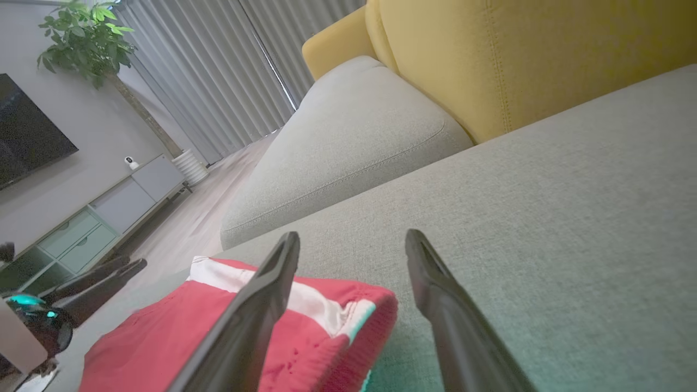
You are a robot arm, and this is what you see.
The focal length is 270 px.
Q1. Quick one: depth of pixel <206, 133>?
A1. Roughly 3.66 m from the viewpoint.

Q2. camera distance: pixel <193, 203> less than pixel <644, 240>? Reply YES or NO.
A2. NO

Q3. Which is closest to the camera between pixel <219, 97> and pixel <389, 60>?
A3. Looks like pixel <389, 60>.

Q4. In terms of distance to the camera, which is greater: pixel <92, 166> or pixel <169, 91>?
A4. Pixel <169, 91>, by depth.

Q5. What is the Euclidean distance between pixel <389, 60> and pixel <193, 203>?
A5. Roughly 2.08 m in a straight line.

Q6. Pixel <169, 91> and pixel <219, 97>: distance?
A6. Straight line: 0.64 m.

